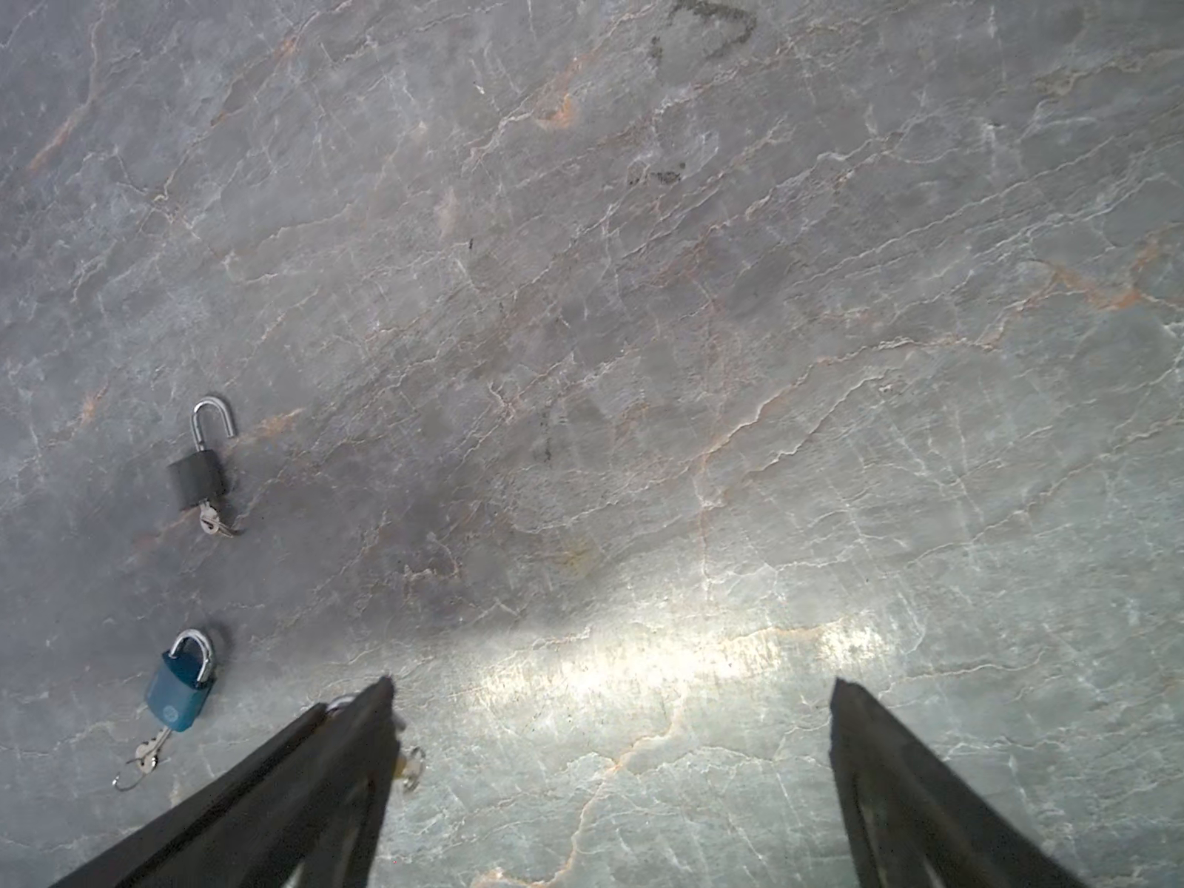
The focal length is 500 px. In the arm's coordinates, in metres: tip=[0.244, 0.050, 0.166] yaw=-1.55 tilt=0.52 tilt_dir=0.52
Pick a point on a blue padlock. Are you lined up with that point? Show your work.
Blue padlock: at (182, 682)
Going straight down, the gripper lands at: (691, 530)
Offset right in the picture: about -0.322 m
Offset up in the picture: about -0.104 m
Picture right, in the arm's axes = (cos(yaw), sin(yaw)) = (cos(-1.55), sin(-1.55)) = (0.021, -1.000)
Picture up, in the arm's axes = (-sin(yaw), cos(yaw)) = (1.000, 0.021)
Move = offset right * picture right + offset up * picture up = -0.322 * (0.021, -1.000) + (-0.104) * (1.000, 0.021) = (-0.111, 0.320) m
Target = tip + move = (0.244, 0.050) + (-0.111, 0.320) = (0.133, 0.370) m
Length of the move = sqrt((-0.111)^2 + 0.320^2) = 0.339 m
Lined up (within 0.02 m)? 0.339 >= 0.02, so no
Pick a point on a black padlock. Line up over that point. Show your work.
Black padlock: at (197, 476)
Going straight down, the gripper lands at: (691, 530)
Offset right in the picture: about -0.308 m
Offset up in the picture: about 0.019 m
Picture right, in the arm's axes = (cos(yaw), sin(yaw)) = (cos(-1.55), sin(-1.55)) = (0.021, -1.000)
Picture up, in the arm's axes = (-sin(yaw), cos(yaw)) = (1.000, 0.021)
Move = offset right * picture right + offset up * picture up = -0.308 * (0.021, -1.000) + 0.019 * (1.000, 0.021) = (0.013, 0.308) m
Target = tip + move = (0.244, 0.050) + (0.013, 0.308) = (0.257, 0.358) m
Length of the move = sqrt(0.013^2 + 0.308^2) = 0.308 m
Already lined up (within 0.02 m)? 0.308 >= 0.02, so no
